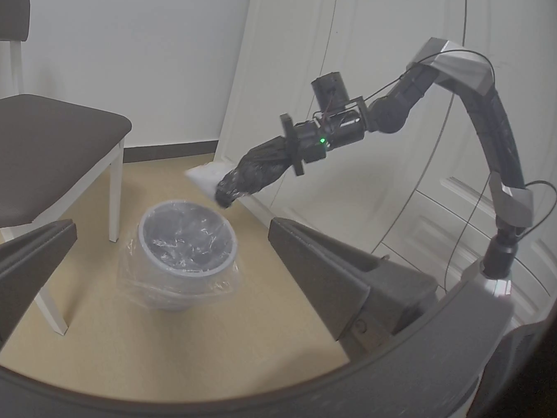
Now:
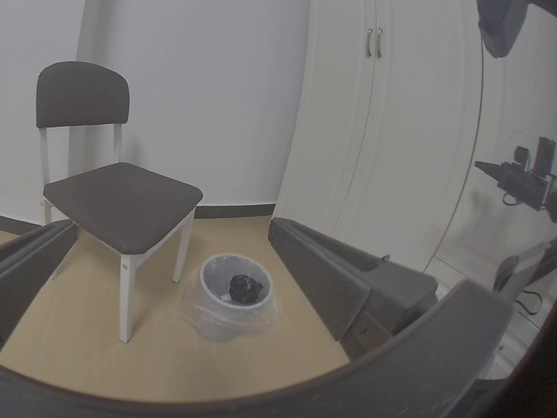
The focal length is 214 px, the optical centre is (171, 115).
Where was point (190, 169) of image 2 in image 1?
[119, 104]
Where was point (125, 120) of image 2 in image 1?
[24, 36]
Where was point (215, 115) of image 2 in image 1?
[146, 37]
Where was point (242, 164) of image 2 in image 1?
[179, 96]
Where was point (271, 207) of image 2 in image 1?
[214, 144]
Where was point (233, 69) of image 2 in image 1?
out of view
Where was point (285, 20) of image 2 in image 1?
out of view
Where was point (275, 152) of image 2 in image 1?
[215, 84]
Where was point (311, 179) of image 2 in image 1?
[261, 109]
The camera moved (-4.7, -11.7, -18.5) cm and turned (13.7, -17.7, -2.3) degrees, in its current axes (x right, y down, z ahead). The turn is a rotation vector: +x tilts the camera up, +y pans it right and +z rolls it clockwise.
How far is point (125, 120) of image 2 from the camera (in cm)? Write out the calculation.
In image 1: (24, 36)
Lens distortion: too large to triangulate
Depth ≈ 85.4 cm
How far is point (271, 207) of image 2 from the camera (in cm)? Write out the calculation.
In image 1: (214, 144)
Lens distortion: too large to triangulate
Depth ≈ 130.8 cm
